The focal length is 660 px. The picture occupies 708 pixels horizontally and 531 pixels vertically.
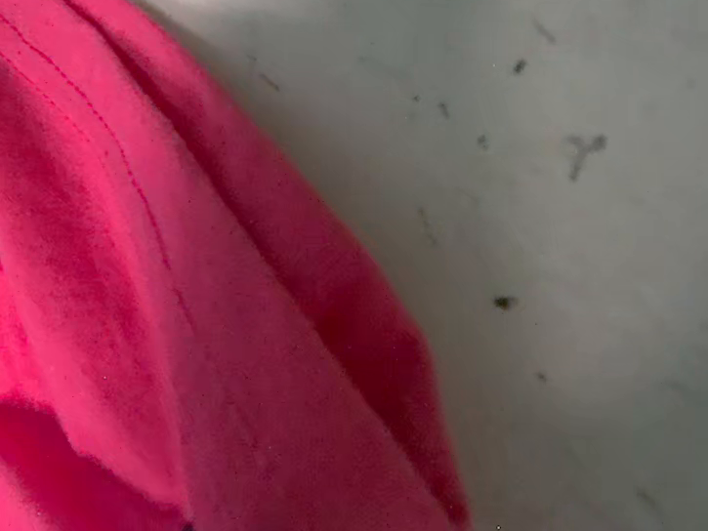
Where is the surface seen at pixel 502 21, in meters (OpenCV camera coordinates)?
(0.019, -0.030, 0.089)

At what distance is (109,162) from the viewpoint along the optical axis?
113 millimetres

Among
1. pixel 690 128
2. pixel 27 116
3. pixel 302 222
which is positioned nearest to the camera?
pixel 690 128

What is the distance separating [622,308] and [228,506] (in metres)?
0.055

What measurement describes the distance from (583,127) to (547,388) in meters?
0.032

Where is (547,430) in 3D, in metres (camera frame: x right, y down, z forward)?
(0.023, 0.019, 0.096)

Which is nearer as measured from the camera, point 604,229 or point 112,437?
point 604,229

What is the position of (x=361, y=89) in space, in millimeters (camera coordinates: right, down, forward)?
(1, -25, 100)

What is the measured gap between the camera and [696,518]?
0.294 ft

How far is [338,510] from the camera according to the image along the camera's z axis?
94mm

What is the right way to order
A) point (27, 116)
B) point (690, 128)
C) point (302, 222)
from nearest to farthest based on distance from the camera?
point (690, 128) → point (302, 222) → point (27, 116)

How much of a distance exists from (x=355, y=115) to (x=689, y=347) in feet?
0.161

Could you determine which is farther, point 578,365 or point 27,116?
point 27,116

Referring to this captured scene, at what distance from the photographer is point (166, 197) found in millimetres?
105

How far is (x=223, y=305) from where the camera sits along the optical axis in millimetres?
100

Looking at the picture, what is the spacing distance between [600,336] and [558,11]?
38 mm

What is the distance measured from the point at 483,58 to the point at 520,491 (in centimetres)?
5.4

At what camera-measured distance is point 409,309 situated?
103 millimetres

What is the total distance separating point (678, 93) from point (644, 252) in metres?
0.017

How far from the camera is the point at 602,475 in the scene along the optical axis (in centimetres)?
9.4

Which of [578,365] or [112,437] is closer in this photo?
[578,365]

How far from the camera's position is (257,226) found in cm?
10.5

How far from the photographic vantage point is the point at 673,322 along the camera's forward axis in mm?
87
